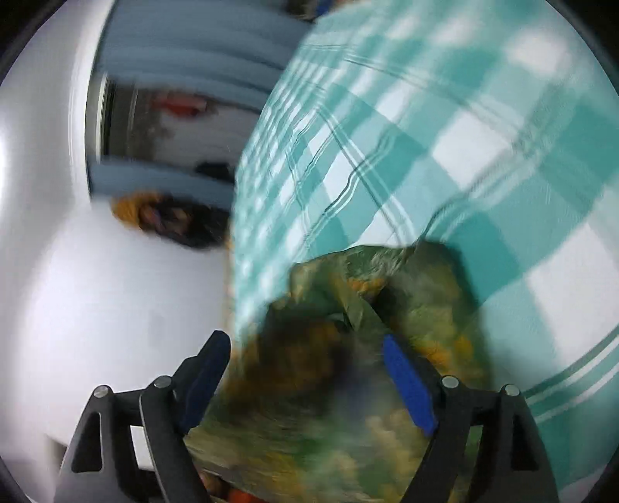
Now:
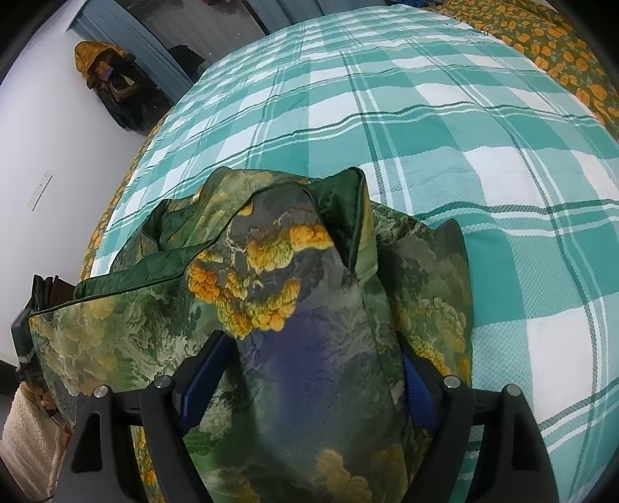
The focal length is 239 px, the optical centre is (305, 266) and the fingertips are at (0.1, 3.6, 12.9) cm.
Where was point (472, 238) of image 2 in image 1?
[457, 234]
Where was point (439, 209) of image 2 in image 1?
[430, 222]
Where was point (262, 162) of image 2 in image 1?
[318, 248]
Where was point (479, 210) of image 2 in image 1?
[458, 201]
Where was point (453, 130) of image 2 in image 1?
[418, 137]
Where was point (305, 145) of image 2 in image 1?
[336, 218]
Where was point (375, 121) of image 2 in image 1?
[366, 169]
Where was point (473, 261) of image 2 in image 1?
[465, 252]
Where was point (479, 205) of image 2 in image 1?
[456, 196]
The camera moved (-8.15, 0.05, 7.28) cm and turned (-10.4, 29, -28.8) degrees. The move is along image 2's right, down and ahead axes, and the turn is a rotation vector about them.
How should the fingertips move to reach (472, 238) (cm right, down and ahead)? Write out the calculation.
In image 1: (457, 234)
Lens distortion: large, but it has little effect on this depth
Corrected for the turn = (457, 234) rotated by (10.4, -29, 28.8) degrees = (332, 238)
Shift in x = 332 - 472 = -140 px
Pixels from centre = 332 - 305 = 27 px
Depth = (focal length * move right - pixels from centre * move ahead) / shift = (239 * (-8.15) - 27 * 7.28) / (-140) = (-1947.85 - 196.56) / (-140) = -2144.41 / (-140) = 15.3 cm
Right of the camera ≈ 13.1 cm
Down from the camera ≈ -2.2 cm
Offset = (right, down, depth) - fingertips = (13.1, -2.2, 15.3) - (0.1, 3.6, 12.9) = (13.0, -5.8, 2.4) cm
Is that point where the fingertips would close? no
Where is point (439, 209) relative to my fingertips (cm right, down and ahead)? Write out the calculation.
In image 1: (430, 222)
Lens distortion: large, but it has little effect on this depth
Corrected for the turn = (430, 222) rotated by (10.4, -29, 28.8) degrees = (320, 217)
Shift in x = 320 - 439 = -119 px
Pixels from centre = 320 - 305 = 15 px
Depth = (focal length * move right - pixels from centre * move ahead) / shift = (239 * (-8.15) - 15 * 7.28) / (-119) = (-1947.85 - 109.2) / (-119) = -2057.05 / (-119) = 17.3 cm
Right of the camera ≈ 11.2 cm
Down from the camera ≈ -4.8 cm
Offset = (right, down, depth) - fingertips = (11.2, -4.8, 17.3) - (0.1, 3.6, 12.9) = (11.1, -8.4, 4.4) cm
Is that point where the fingertips would close? no
